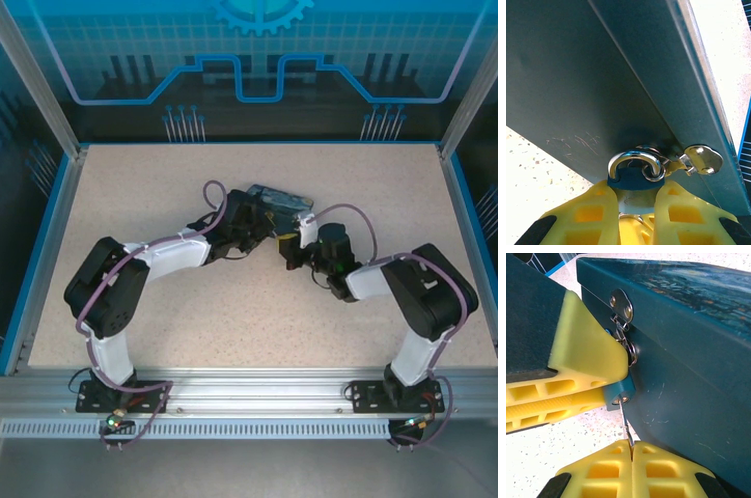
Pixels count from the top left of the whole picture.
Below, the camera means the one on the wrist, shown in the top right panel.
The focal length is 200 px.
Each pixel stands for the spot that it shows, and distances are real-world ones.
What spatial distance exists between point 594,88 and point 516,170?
0.370 ft

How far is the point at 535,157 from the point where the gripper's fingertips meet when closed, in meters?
0.09

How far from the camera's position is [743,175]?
1.916ft

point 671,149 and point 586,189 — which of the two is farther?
point 586,189

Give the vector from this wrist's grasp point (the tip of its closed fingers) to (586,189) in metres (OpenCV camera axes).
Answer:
(-0.043, 0.028, 0.092)

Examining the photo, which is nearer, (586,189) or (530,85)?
(530,85)

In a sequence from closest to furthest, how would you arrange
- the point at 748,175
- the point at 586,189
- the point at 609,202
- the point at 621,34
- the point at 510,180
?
the point at 621,34 → the point at 609,202 → the point at 510,180 → the point at 586,189 → the point at 748,175

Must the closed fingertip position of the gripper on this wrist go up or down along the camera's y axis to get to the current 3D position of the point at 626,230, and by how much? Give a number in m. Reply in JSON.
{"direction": "down", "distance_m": 0.026}

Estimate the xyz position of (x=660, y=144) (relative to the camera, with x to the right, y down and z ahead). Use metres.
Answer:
(0.013, 0.009, 0.078)

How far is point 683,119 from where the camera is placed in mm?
64

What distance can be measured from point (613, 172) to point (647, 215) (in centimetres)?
4.8

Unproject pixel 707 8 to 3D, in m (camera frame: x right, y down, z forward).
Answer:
(0.127, -0.181, 0.310)

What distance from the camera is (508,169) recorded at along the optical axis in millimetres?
136

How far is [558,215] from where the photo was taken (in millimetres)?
64

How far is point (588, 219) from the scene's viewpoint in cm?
7.2

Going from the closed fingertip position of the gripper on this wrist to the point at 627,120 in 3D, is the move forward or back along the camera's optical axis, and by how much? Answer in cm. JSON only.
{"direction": "back", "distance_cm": 2.3}

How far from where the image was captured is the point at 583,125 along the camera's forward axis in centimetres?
7.8

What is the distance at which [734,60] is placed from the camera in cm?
43.3

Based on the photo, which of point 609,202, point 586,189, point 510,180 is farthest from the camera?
point 586,189

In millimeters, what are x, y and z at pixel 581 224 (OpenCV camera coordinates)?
(-14, 30, 59)

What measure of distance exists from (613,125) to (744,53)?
0.53m

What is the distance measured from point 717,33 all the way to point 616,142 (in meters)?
0.35

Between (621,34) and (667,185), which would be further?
(667,185)

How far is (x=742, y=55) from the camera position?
46.3cm

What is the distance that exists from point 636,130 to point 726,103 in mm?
419

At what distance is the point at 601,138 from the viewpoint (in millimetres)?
82
